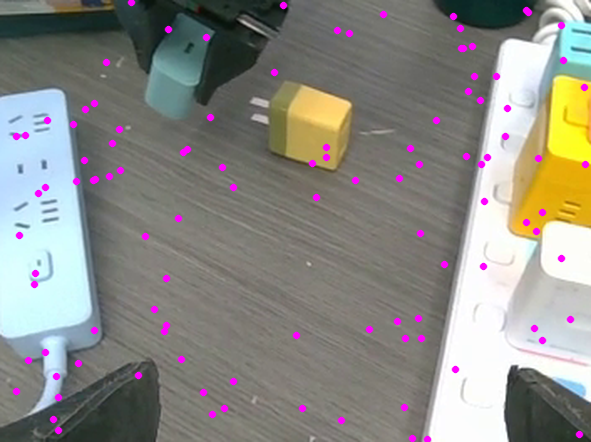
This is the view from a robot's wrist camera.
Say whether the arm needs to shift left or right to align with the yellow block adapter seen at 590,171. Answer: right
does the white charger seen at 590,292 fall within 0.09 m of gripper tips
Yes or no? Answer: no
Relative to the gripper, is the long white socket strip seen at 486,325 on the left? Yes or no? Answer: no
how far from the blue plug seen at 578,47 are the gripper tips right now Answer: around 0.301 m
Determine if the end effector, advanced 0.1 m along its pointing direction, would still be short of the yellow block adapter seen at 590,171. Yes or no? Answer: yes
